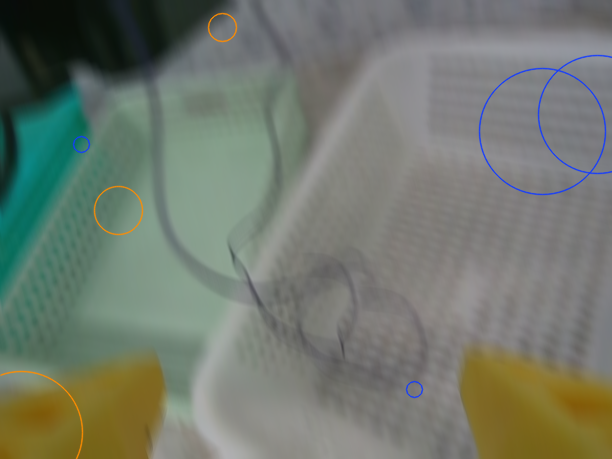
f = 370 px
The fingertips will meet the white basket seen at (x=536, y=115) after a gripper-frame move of 19.1 cm to the right, 2.7 cm up and 25.0 cm forward.
